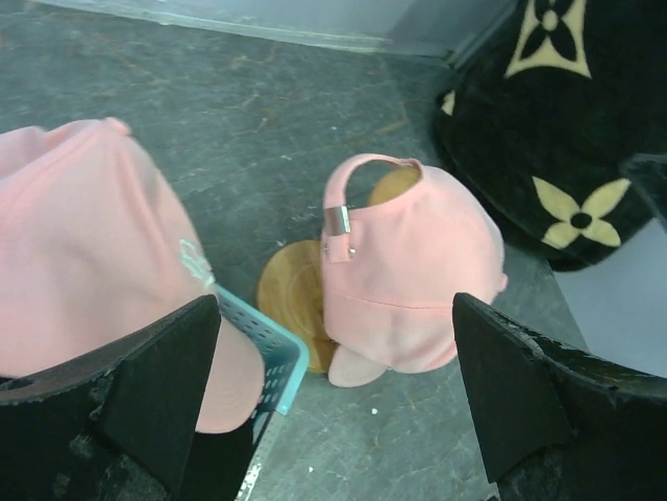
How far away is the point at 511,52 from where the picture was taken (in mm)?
560

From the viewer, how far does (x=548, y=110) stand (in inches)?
21.07

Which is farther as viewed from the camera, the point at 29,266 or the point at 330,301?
the point at 330,301

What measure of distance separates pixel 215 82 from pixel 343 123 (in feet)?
0.64

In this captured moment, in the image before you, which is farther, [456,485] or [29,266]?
[456,485]

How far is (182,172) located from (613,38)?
0.52 metres

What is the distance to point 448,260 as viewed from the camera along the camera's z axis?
28.5 centimetres

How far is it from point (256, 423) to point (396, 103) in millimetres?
569

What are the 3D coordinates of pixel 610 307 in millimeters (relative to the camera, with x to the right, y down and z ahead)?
(465, 99, 693)

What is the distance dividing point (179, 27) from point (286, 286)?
38.5 centimetres

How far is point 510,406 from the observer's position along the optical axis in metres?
0.10

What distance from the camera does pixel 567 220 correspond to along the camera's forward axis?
60.5 cm

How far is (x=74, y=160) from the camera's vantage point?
205 millimetres

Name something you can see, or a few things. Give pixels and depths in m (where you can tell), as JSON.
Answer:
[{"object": "stand", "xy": [289, 299], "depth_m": 0.444}, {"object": "basket", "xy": [268, 356]}]

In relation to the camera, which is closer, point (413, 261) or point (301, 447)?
point (413, 261)

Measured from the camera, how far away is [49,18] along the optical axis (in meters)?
0.46

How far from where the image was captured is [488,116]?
1.944ft

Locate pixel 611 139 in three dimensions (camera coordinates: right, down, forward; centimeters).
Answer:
(34.8, -14.2, 51.7)
